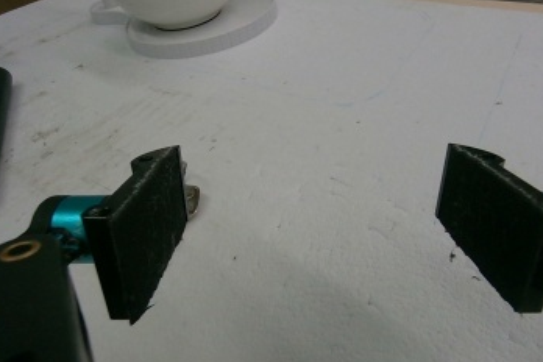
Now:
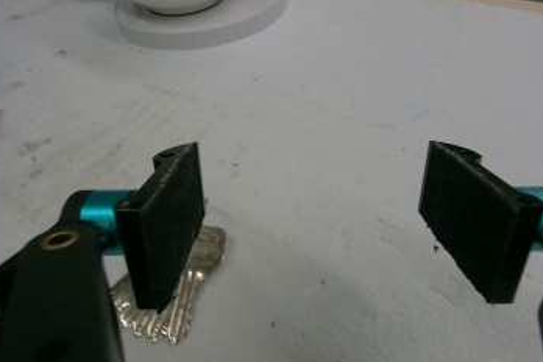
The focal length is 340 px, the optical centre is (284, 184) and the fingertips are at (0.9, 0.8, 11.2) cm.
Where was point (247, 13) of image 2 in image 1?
[240, 23]
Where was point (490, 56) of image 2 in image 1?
[455, 47]
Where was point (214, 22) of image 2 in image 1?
[210, 33]
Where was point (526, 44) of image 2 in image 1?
[490, 36]
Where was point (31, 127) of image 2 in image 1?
[45, 121]
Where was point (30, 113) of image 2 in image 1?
[48, 112]
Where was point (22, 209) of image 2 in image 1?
[34, 183]
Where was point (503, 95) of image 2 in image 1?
[460, 78]
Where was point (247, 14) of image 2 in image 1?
[240, 25]
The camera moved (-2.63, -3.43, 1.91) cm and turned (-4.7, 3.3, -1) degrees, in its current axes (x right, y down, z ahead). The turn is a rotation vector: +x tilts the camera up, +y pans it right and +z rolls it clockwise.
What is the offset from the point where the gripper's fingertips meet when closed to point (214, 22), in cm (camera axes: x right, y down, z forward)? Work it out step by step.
Same point in image 1: (210, 33)
Lens distortion: small
Without the rotation = (210, 33) rotated by (4.7, -3.3, 1) degrees = (189, -6)
Parallax in y = -6 - 22 = -28 px
Pixels from centre = -6 - 184 = -190 px
Depth = (focal length * move down - pixels from centre * move ahead) / parallax = (340 * (-3.43) - (-190) * 1.91) / (-28) = (-1166.2 - (-362.9)) / (-28) = -803.3 / (-28) = 28.7 cm
Right of the camera ≈ -6.0 cm
Down from the camera ≈ -13.9 cm
From the fingertips = (right, down, depth) - fingertips = (-6.0, -13.9, 28.7) - (0.9, 0.8, 11.2) = (-6.9, -14.7, 17.5) cm
Between the fingers? no
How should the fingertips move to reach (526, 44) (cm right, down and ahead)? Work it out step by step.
Same point in image 1: (490, 36)
Lens distortion: small
Without the rotation = (490, 36) rotated by (4.7, -3.3, 1) degrees = (474, 11)
Parallax in x = 474 - 526 = -52 px
Pixels from centre = 474 - 284 = 190 px
Depth = (focal length * move right - pixels from centre * move ahead) / parallax = (340 * (-2.63) - 190 * 1.91) / (-52) = (-894.2 - 362.9) / (-52) = -1257.1 / (-52) = 24.2 cm
Right of the camera ≈ 17.5 cm
Down from the camera ≈ -10.1 cm
From the fingertips = (right, down, depth) - fingertips = (17.5, -10.1, 24.2) - (0.9, 0.8, 11.2) = (16.6, -10.9, 13.0) cm
Between the fingers? no
